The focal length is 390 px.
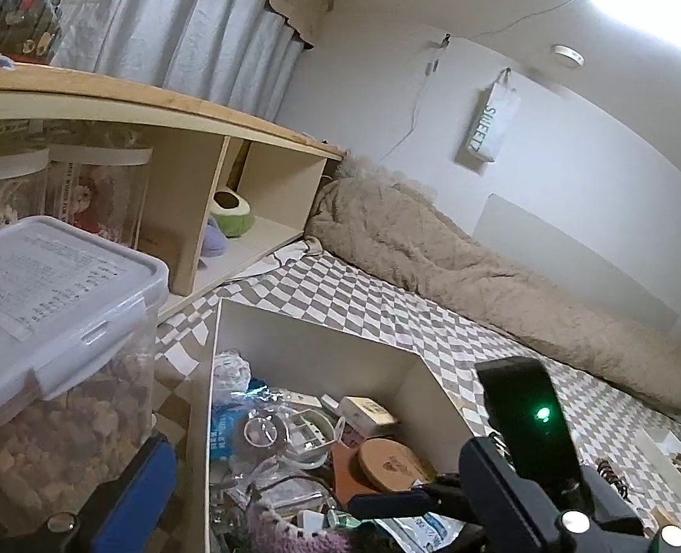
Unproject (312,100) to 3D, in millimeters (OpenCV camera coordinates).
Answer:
(-99, -702, 1433)

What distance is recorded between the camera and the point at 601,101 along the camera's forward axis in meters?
1.178

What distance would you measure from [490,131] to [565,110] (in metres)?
0.396

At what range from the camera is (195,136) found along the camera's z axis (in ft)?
1.584

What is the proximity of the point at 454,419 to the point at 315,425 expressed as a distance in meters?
0.149

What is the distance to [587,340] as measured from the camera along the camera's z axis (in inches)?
45.28

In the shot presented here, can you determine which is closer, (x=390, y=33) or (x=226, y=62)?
(x=226, y=62)

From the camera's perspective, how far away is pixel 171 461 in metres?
0.100

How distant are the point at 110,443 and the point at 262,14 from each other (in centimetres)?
118.5

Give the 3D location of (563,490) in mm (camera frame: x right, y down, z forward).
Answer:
(94, 83, 122)

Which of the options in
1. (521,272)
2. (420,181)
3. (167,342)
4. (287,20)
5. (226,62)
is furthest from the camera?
(420,181)

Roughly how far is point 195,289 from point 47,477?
1.555 ft

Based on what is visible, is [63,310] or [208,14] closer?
[63,310]

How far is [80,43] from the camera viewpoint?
1.482 feet

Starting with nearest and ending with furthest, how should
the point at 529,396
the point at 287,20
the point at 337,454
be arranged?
the point at 529,396 → the point at 337,454 → the point at 287,20

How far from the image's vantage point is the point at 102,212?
461mm

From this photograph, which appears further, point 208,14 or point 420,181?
point 420,181

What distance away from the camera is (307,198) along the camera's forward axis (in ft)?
3.901

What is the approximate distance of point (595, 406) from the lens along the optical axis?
0.929 m

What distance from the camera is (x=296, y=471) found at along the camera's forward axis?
318 mm

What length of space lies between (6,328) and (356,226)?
110.5 cm

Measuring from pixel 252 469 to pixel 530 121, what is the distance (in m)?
1.539

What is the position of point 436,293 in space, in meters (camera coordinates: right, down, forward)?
(0.301, 0.049, 1.196)
